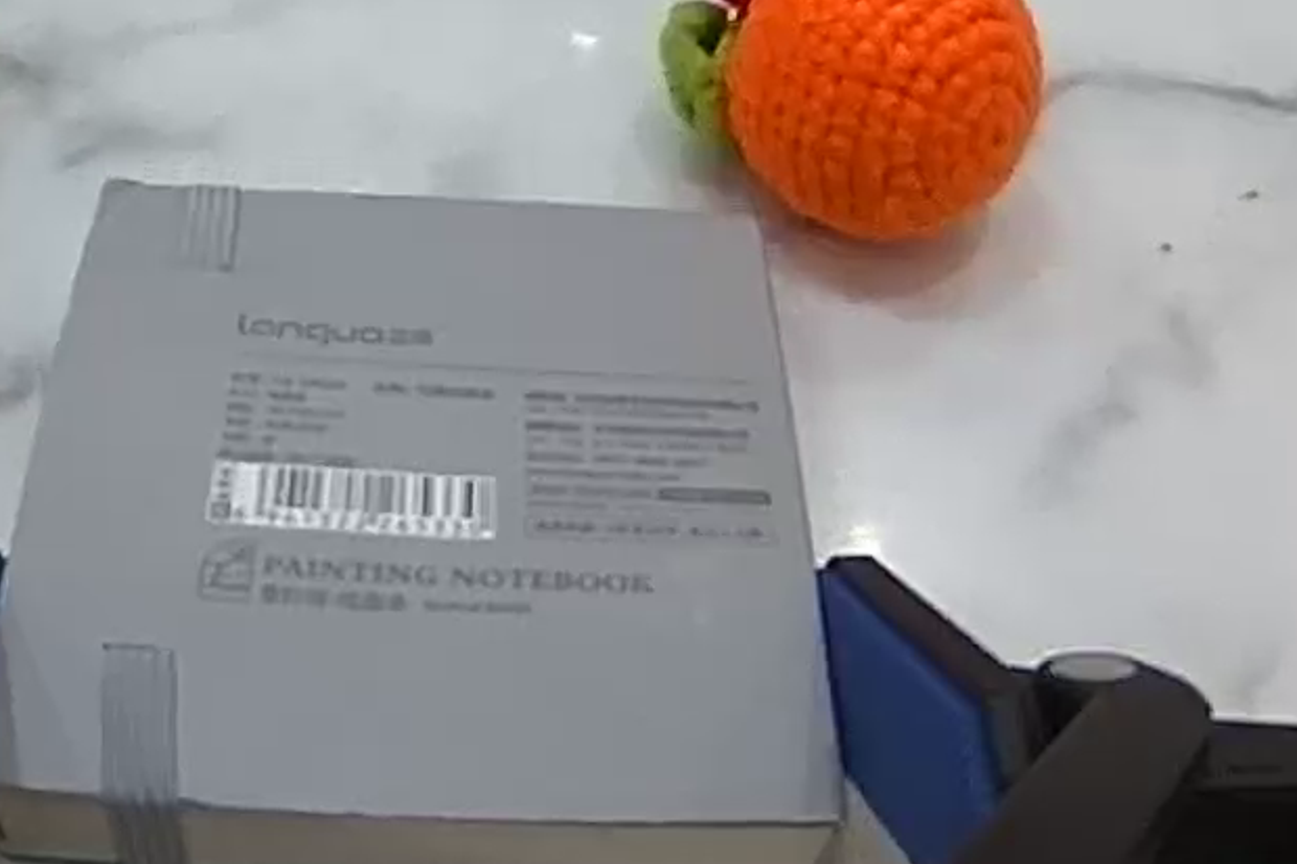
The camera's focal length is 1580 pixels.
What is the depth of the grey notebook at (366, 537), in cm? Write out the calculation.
Physical size ≈ 7.0 cm
Edges: (17, 525), (809, 553)
Apparent size = √((809 − 17)² + (553 − 525)²) = 792 px
Depth = focal length × physical size / apparent size = 1580 × 7.0 / 792 = 14.0 cm
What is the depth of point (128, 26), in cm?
24.2
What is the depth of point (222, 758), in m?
0.12
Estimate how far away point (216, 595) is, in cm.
13.1
